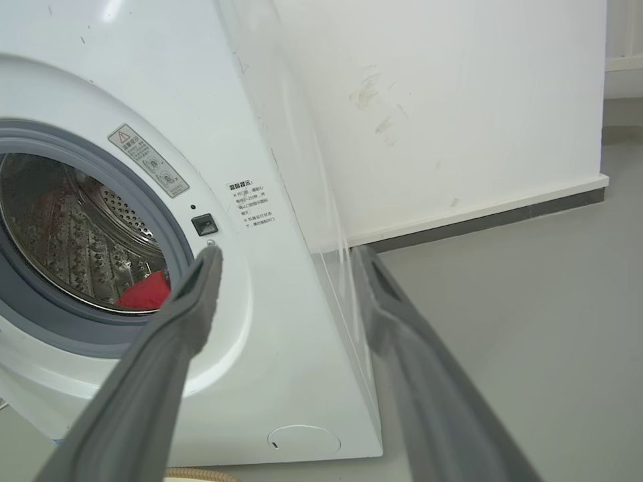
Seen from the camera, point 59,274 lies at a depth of 61.8 cm.
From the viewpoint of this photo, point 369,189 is 94.8 cm away.
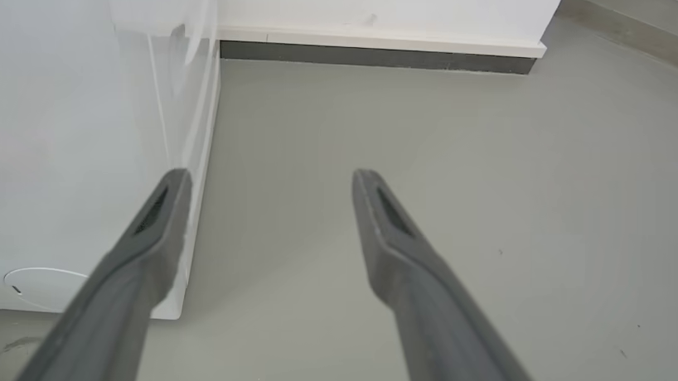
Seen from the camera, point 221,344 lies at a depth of 47.5 cm.
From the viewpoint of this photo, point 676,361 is 57.9 cm away.
